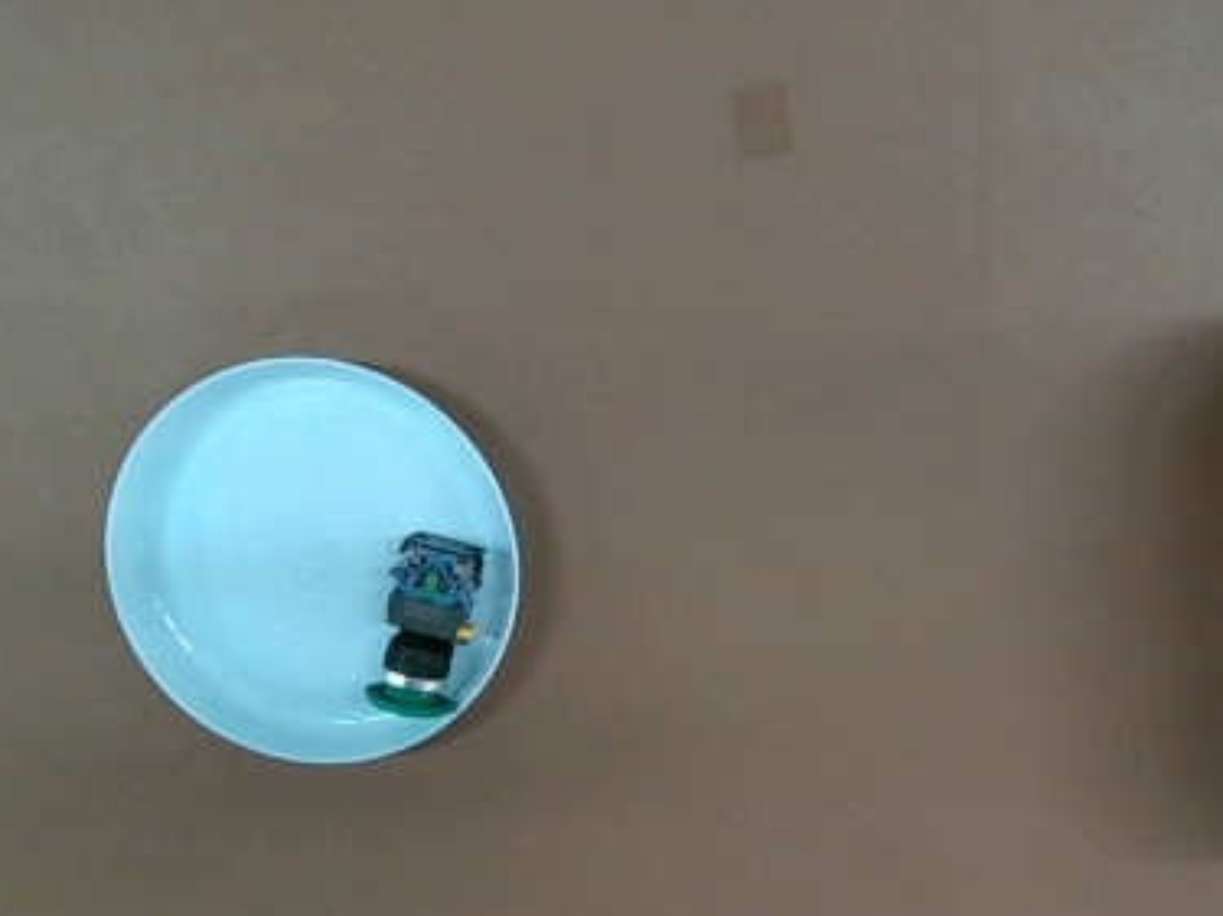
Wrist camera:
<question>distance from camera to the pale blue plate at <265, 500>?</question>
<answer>Somewhere near 57.0 centimetres.</answer>
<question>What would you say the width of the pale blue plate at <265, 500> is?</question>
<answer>Around 18.3 centimetres, I'd say.</answer>
